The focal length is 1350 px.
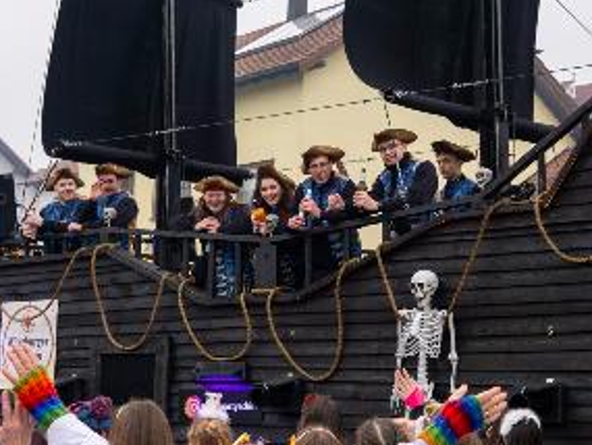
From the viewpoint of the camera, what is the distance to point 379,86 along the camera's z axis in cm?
1548

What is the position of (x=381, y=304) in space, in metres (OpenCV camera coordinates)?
(0.82, 0.79, 12.96)

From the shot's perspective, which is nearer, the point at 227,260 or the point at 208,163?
the point at 227,260

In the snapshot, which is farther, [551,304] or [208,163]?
[208,163]

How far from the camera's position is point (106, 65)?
801 inches

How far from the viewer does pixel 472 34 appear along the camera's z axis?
1652 cm

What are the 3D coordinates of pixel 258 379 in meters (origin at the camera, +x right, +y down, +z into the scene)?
(-0.39, 1.65, 14.23)

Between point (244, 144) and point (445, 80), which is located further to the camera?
point (244, 144)

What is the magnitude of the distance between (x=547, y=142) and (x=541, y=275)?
44.7 inches

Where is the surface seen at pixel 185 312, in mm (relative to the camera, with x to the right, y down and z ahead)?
(-1229, 1009, 15126)

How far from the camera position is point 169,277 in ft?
50.3

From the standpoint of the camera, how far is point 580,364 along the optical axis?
36.3 ft

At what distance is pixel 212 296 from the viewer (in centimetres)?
1483

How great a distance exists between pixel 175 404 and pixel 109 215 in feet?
9.17

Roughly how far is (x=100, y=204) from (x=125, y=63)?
4176 millimetres

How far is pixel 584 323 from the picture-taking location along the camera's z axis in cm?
1111

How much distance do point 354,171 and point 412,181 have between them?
58.2 ft

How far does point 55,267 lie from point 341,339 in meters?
5.24

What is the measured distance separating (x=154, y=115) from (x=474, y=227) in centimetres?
948

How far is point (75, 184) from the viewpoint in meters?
17.7

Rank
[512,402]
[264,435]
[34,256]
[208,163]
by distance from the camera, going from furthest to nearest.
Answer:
[208,163], [34,256], [264,435], [512,402]

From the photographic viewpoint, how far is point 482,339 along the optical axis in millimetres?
11949

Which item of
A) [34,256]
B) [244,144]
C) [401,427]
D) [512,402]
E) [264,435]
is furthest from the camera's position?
[244,144]
